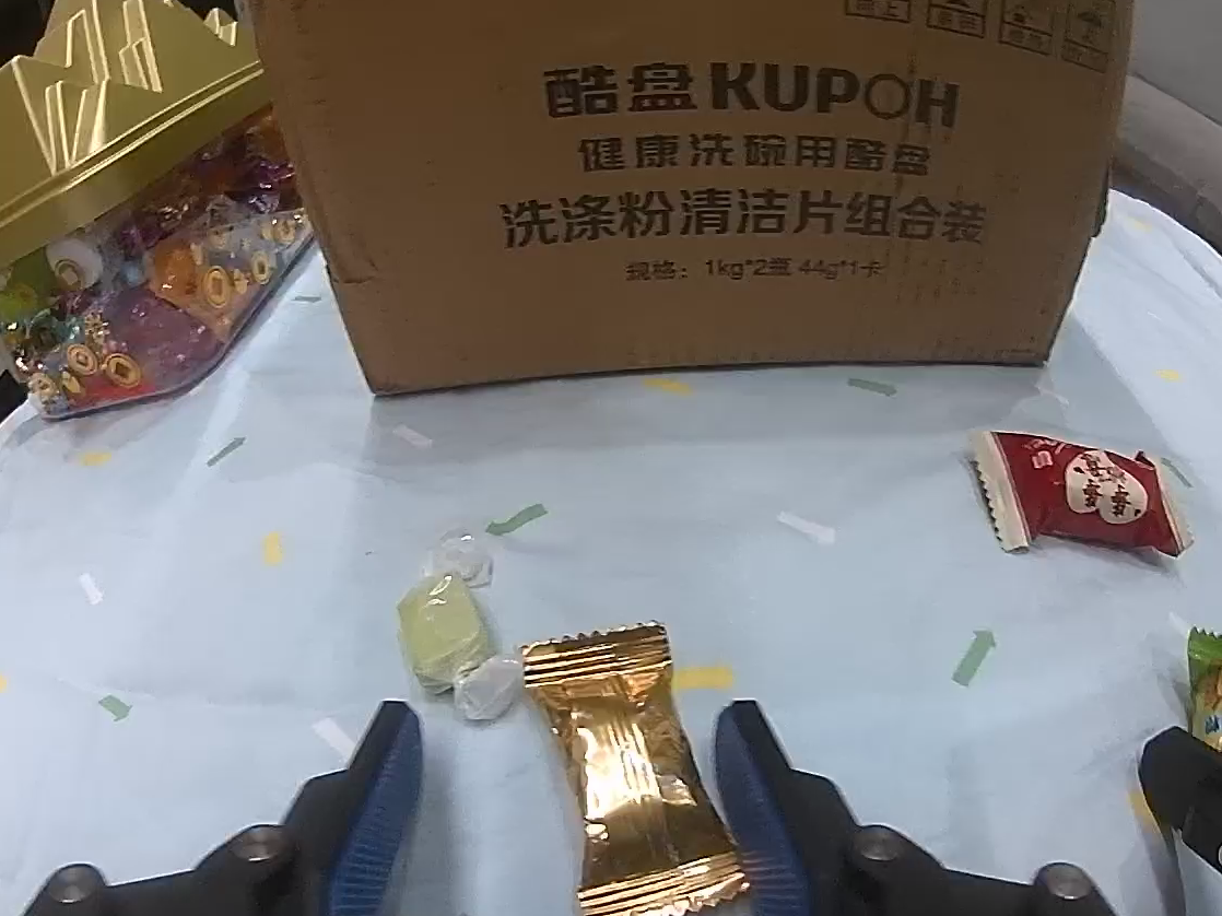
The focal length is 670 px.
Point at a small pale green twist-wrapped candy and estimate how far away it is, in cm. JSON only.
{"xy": [444, 637], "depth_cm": 13.6}
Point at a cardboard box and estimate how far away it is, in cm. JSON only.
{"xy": [686, 104], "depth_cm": 13.1}
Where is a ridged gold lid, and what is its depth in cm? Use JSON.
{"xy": [128, 84], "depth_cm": 17.9}
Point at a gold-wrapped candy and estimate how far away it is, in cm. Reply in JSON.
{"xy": [657, 849], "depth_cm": 10.6}
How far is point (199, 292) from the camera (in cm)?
22.6
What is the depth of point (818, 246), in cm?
15.9
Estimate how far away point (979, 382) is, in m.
0.182
